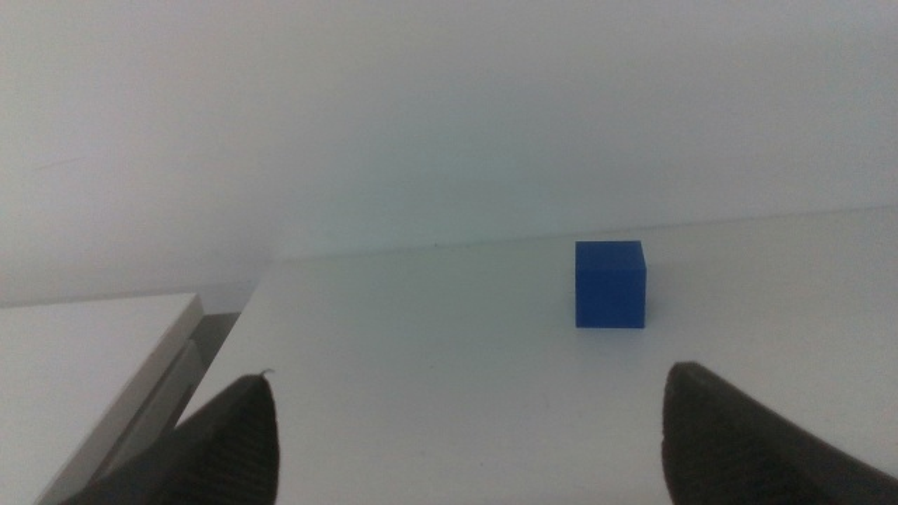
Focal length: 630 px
Measured across, the blue cube comes to 5 cm.
